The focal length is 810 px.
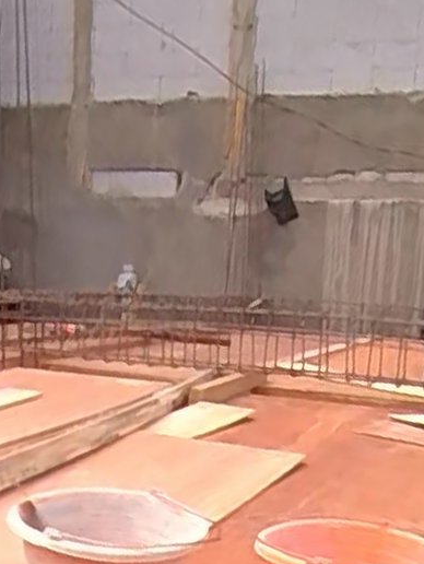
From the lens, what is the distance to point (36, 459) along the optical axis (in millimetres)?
1939

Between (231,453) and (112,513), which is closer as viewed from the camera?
(112,513)

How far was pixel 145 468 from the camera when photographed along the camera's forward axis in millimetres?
2065

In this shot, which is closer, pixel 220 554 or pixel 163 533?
pixel 163 533

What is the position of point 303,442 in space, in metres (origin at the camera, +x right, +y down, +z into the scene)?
(0.307, 0.541, 2.683)

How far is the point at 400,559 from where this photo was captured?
108.6 cm

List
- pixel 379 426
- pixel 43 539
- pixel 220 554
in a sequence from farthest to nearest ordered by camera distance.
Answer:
pixel 379 426, pixel 220 554, pixel 43 539

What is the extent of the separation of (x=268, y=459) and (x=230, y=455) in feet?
0.413

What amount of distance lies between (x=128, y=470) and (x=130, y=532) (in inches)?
37.23

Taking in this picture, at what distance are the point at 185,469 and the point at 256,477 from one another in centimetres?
19.0

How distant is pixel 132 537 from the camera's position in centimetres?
110.5

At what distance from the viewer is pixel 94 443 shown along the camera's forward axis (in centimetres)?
216.7

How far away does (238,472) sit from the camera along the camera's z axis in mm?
2072

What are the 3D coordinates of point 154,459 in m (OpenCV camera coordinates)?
(-0.154, 0.478, 2.128)

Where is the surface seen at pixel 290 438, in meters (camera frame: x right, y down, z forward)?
(0.265, 0.535, 2.709)

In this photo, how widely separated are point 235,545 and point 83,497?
0.406 metres

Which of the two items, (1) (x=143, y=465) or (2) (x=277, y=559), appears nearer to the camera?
(2) (x=277, y=559)

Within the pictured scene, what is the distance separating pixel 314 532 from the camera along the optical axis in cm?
115.2

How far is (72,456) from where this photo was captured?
2.040 meters

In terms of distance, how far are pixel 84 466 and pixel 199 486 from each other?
293mm

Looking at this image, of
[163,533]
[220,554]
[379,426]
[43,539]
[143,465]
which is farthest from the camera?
[379,426]

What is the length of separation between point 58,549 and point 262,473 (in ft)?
3.892

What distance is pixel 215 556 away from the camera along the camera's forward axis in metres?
1.397
